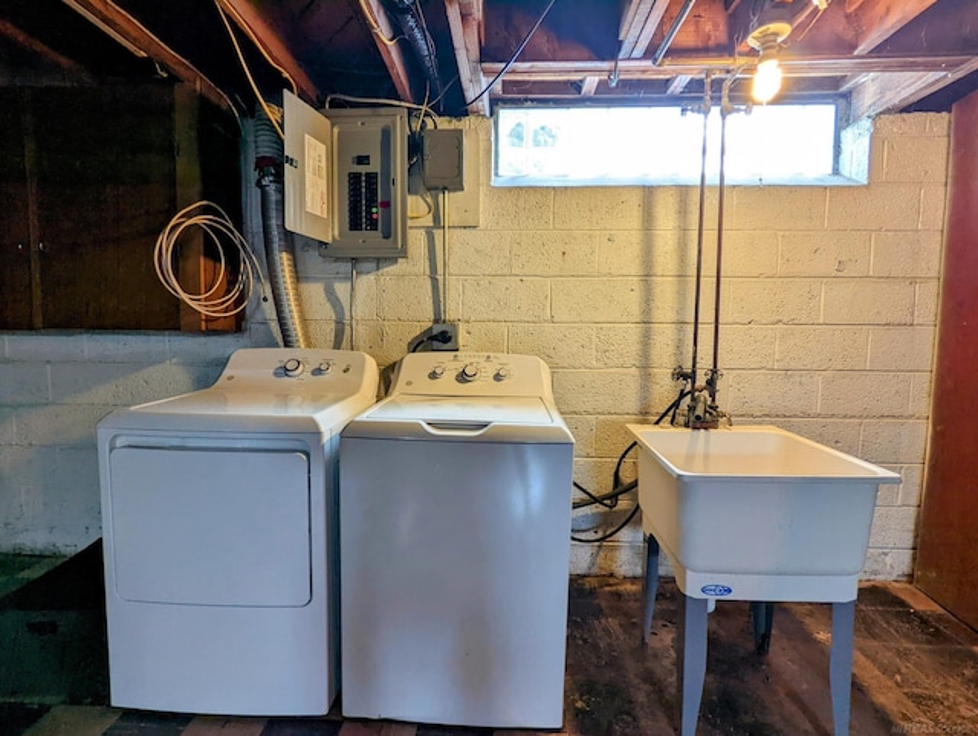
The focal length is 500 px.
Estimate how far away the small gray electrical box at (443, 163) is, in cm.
187.3
